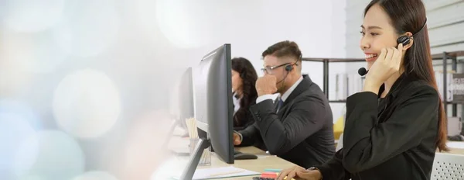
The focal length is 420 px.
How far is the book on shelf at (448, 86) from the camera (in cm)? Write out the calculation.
Endpoints: (442, 72), (442, 101)
True size ≈ 23.7 cm
Size in the image = 101 - 72 = 29 px
Depth = focal length × true size / size in the image = 420 × 23.7 / 29 = 343.2 cm
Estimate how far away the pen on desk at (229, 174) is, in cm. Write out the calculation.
Endpoints: (210, 176), (243, 171)
True size ≈ 12.5 cm
Size in the image = √((243 - 210)² + (176 - 171)²) = 33 px
Depth = focal length × true size / size in the image = 420 × 12.5 / 33 = 159.1 cm
